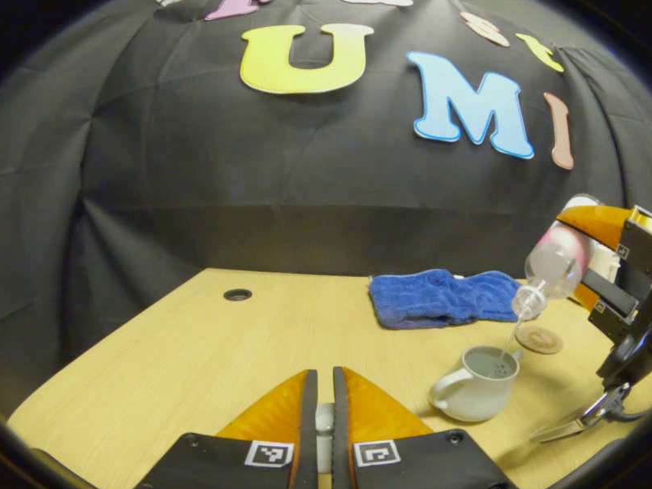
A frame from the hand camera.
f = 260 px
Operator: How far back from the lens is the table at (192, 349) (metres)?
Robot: Approximately 0.287 m.
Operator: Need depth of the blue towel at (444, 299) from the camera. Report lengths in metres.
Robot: Its depth is about 0.422 m.
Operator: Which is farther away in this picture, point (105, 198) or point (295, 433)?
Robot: Point (105, 198).
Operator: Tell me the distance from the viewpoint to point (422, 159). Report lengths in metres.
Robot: About 0.566 m.
